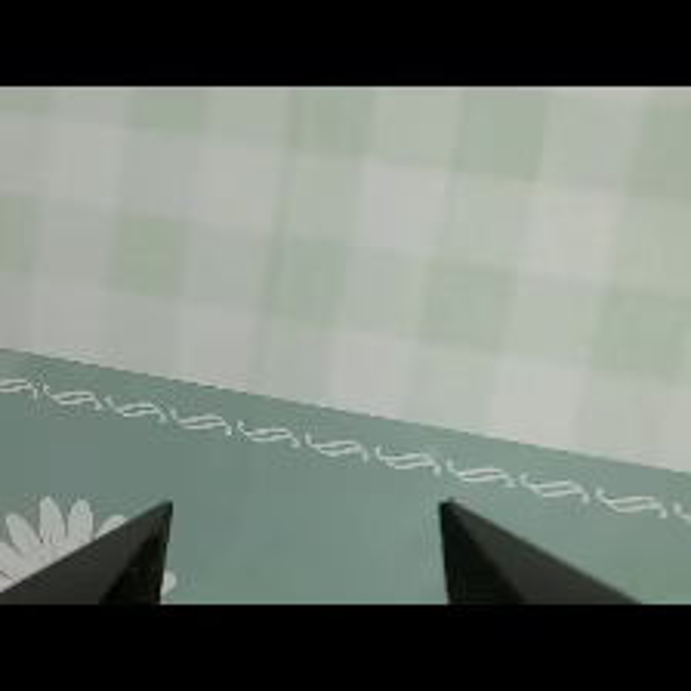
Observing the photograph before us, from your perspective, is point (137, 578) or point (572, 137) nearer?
point (137, 578)

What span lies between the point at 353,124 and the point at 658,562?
25.3 cm

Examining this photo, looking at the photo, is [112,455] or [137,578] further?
[112,455]

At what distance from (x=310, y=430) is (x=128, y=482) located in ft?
0.333

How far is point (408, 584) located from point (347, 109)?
0.768 feet

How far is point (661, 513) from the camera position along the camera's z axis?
333mm

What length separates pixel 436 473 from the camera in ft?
1.139

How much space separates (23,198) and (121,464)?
146 mm

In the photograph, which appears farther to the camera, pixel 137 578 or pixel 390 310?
pixel 390 310

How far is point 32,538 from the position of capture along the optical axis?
38.4 cm

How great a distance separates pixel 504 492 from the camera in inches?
13.51

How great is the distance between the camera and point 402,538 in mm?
353

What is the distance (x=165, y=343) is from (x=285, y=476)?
91mm

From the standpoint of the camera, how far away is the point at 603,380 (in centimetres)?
33.1

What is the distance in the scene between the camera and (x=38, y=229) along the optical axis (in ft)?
1.197

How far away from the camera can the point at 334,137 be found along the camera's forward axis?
0.337 metres

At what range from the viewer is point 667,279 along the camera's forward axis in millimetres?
322

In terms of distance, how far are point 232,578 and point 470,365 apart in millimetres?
164

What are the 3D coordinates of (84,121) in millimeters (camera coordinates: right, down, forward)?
(-108, -132, 356)

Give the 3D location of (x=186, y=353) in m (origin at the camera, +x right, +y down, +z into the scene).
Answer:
(-0.057, -0.016, 0.360)

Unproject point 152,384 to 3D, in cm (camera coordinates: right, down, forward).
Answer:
(-7.6, -0.1, 36.5)
